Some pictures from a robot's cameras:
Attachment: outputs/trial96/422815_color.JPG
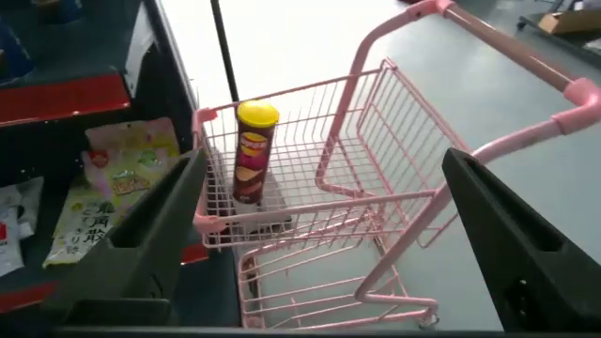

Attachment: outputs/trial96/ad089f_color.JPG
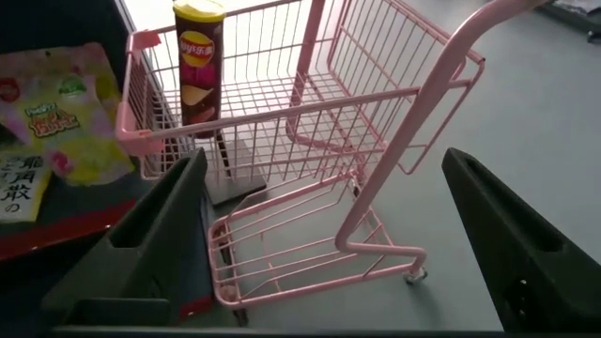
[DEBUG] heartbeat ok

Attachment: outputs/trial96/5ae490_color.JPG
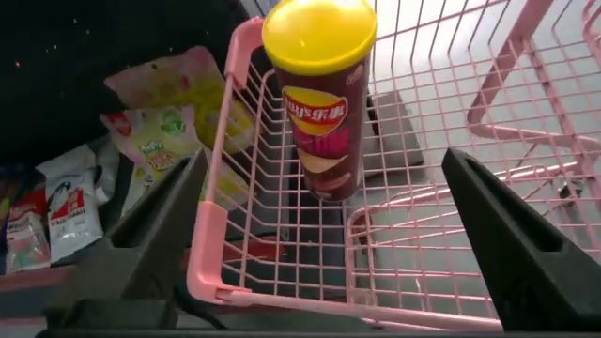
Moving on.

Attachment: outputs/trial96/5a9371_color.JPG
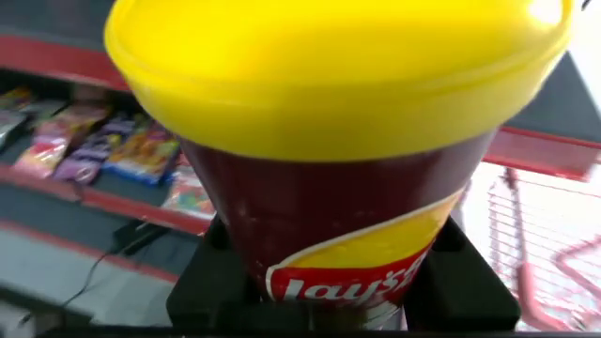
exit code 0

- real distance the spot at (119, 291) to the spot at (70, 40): 962 millimeters.
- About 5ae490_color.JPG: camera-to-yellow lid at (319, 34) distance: 182 millimeters.
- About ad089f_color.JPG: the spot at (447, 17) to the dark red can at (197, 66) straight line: 2469 millimeters.
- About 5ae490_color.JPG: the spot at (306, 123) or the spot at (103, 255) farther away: The spot at (306, 123).
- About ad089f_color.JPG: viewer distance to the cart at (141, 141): 362 millimeters.
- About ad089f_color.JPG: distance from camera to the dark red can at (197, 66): 437 millimeters.
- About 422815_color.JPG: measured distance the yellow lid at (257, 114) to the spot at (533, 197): 1513 millimeters.
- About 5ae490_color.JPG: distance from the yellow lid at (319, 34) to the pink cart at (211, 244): 171 millimeters.
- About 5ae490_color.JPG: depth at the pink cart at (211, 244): 246 millimeters.
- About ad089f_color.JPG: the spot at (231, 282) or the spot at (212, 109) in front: The spot at (212, 109).
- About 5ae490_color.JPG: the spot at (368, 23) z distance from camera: 179 millimeters.
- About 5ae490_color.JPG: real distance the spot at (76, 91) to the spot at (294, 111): 522 millimeters.
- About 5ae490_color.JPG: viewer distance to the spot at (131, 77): 441 millimeters.
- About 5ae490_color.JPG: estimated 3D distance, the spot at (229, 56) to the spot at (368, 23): 198 millimeters.
